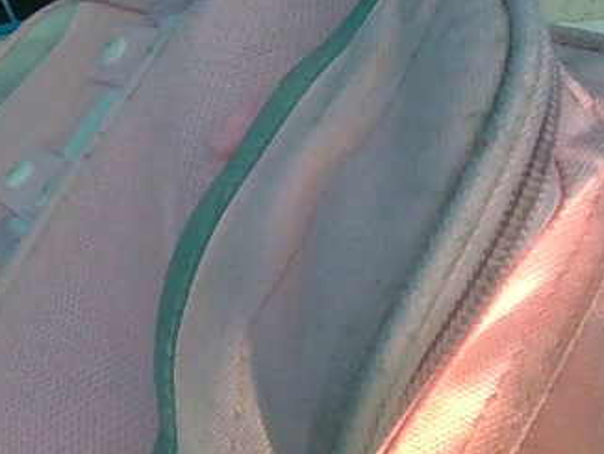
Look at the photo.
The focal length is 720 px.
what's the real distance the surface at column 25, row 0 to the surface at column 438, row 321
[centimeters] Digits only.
42.0
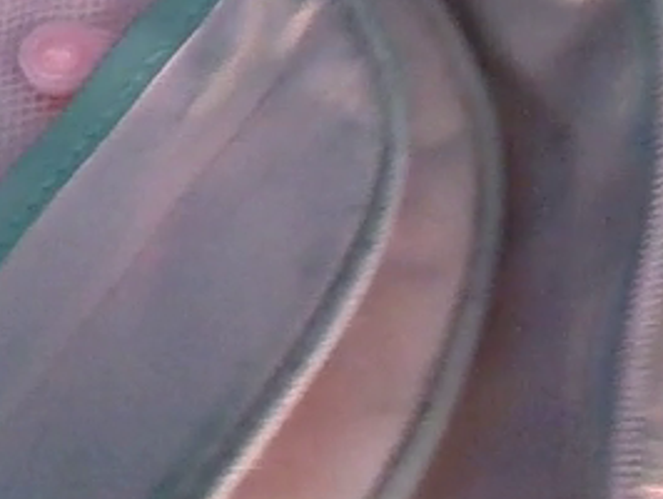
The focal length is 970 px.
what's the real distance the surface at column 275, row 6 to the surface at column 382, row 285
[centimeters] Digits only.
5.1
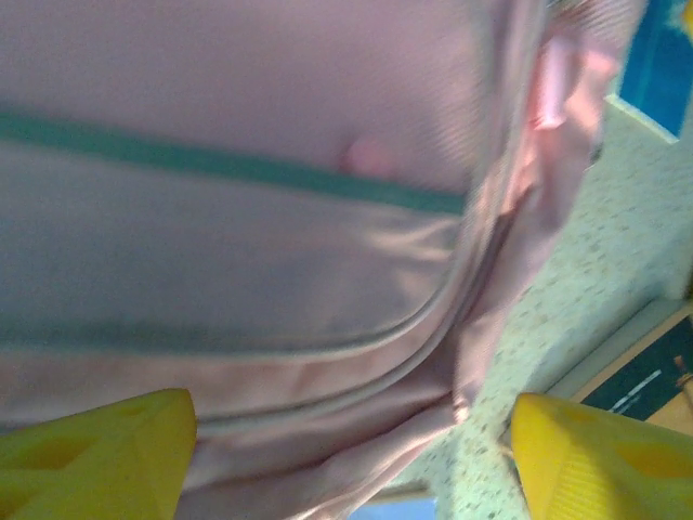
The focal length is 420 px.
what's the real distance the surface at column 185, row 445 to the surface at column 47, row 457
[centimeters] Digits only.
2.6
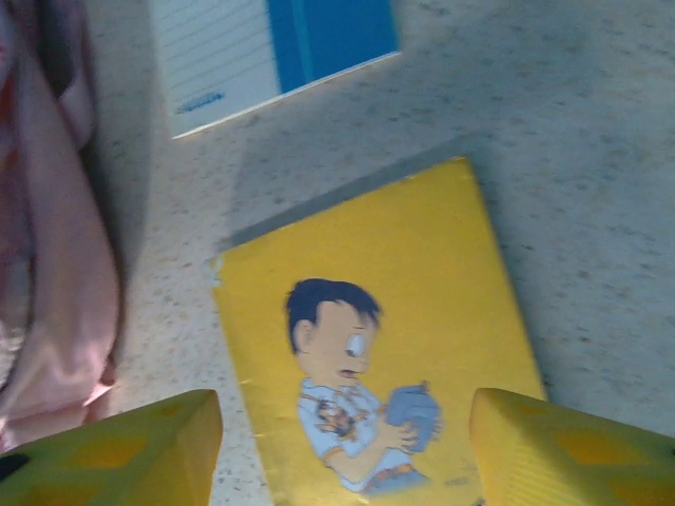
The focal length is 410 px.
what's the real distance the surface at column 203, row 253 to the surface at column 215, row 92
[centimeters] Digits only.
8.9
